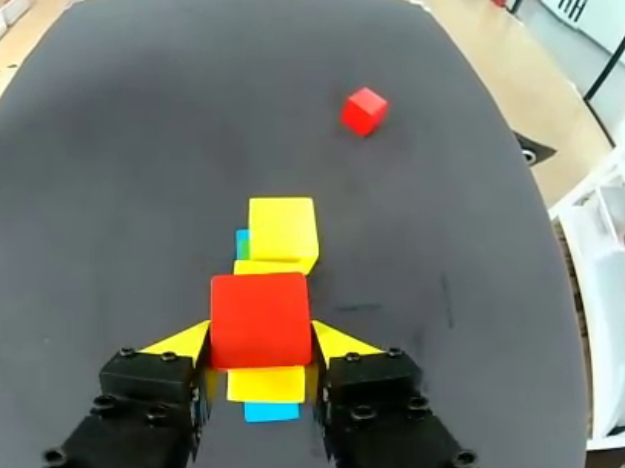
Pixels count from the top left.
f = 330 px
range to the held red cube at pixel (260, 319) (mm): 102
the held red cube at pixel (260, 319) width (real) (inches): 1.3
